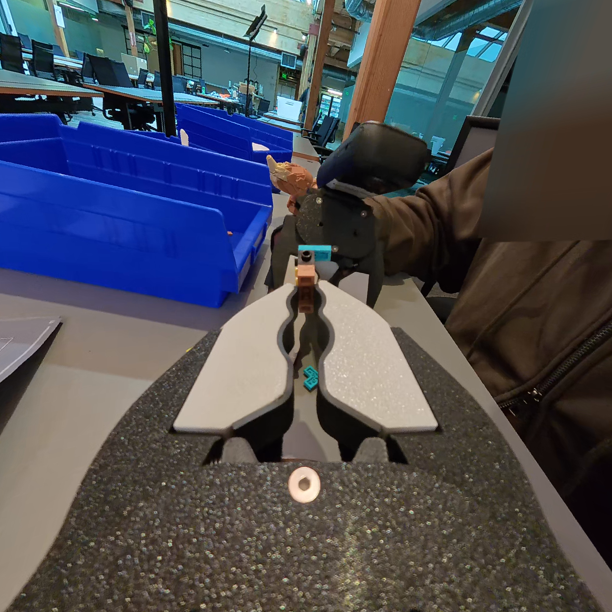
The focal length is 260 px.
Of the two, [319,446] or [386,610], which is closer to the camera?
[386,610]

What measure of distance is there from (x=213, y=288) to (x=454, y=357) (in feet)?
0.833

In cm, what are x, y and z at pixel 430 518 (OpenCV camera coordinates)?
(2.1, 3.6, 4.6)

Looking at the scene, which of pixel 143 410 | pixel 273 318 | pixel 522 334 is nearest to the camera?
pixel 143 410

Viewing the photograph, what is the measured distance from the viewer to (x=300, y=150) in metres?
1.756

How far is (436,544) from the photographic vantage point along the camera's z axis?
0.043 meters

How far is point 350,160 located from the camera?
151 millimetres

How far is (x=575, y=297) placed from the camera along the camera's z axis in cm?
22.7

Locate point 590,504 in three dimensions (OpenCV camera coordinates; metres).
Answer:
(0.215, 0.151, 0.202)

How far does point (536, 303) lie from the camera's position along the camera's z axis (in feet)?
0.839

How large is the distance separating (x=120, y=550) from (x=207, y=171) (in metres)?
0.409

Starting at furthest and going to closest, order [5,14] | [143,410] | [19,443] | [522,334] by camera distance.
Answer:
[5,14], [522,334], [19,443], [143,410]

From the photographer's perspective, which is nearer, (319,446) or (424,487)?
(424,487)

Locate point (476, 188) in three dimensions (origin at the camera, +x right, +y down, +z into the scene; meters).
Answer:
(0.215, -0.150, 0.335)

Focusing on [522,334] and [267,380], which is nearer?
[267,380]

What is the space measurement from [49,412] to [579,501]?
380 millimetres

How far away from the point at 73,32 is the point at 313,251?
8153 millimetres

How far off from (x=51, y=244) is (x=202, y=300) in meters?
0.128

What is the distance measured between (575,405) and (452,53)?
597.7 centimetres

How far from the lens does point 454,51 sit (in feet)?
13.394

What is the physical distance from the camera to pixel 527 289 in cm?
26.4

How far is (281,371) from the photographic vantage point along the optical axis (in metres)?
0.079

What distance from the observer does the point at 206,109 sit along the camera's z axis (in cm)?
82.0
